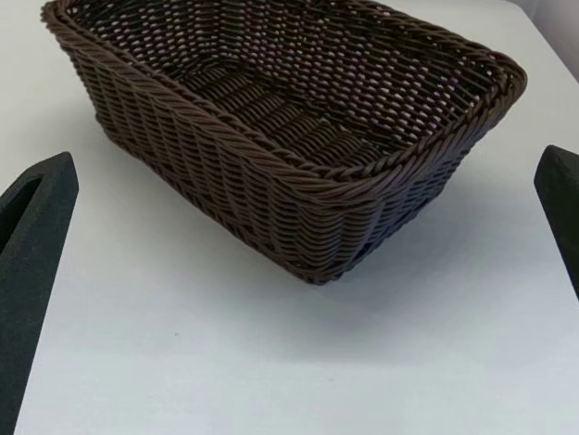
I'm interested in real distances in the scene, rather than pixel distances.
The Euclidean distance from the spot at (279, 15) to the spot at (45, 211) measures 40 centimetres.
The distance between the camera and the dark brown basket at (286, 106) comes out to 48 centimetres.
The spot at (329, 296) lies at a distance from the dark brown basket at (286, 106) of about 20 centimetres.
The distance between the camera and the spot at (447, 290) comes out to 34 centimetres.
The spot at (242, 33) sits 51 centimetres from the camera.
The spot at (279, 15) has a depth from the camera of 47 centimetres.
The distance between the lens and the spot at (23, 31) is 59 centimetres.
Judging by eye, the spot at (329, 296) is 34 centimetres from the camera.
